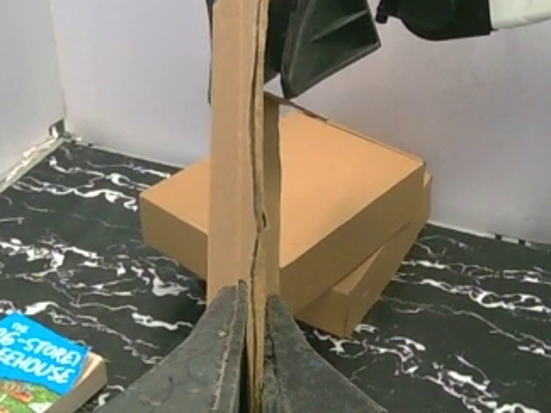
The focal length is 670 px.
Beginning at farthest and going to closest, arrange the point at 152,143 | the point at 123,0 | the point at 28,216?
1. the point at 152,143
2. the point at 123,0
3. the point at 28,216

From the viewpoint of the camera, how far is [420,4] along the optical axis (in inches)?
18.77

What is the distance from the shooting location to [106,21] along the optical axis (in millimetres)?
941

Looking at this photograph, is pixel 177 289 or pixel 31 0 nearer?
pixel 177 289

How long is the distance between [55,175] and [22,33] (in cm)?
20.2

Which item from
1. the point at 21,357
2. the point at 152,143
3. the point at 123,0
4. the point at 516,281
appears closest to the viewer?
the point at 21,357

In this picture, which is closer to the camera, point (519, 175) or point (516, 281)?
point (516, 281)

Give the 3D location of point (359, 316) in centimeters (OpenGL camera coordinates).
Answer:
(8.8, -11.6, -70.2)

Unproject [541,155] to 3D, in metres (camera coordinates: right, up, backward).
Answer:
(0.327, 0.063, -0.827)

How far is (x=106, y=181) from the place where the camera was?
0.915 metres

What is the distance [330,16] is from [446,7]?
4.22 inches

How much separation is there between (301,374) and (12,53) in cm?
91.6

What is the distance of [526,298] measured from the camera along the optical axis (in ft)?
2.466

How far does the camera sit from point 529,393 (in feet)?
2.098

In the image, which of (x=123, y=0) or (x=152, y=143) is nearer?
(x=123, y=0)

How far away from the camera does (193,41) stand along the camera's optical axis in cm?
91.0

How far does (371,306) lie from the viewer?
0.728m

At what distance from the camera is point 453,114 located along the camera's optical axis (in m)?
0.836

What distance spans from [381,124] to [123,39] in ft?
1.259

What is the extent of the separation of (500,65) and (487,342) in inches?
12.71

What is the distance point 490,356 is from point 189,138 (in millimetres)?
533

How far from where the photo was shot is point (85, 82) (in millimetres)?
1009

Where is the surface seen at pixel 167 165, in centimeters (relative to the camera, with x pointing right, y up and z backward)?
(-15.5, 5.8, -95.4)
